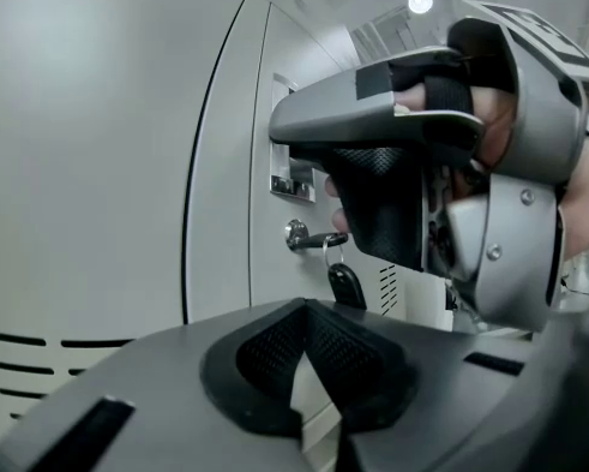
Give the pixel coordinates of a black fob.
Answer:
(346, 284)

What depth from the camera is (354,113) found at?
7.6cm

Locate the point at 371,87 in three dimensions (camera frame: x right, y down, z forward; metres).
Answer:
(0.038, -0.073, 0.068)

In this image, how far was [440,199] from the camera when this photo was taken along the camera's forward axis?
0.102 metres

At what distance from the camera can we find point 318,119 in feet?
0.291

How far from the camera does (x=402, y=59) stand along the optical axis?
0.058 meters

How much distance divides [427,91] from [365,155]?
55 millimetres

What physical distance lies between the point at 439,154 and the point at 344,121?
0.061 meters

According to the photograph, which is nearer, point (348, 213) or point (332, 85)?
point (332, 85)

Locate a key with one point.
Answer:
(310, 240)

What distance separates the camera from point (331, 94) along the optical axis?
0.082 meters

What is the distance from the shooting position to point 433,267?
0.112 m

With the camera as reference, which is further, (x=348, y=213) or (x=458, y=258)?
(x=348, y=213)

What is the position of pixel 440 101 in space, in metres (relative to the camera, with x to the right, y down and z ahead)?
(0.071, -0.063, 0.057)

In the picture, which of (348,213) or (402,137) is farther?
(348,213)

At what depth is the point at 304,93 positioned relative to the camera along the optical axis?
9.1 centimetres

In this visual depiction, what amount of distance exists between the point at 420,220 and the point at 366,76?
0.096 m

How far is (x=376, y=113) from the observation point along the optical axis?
7.0 cm
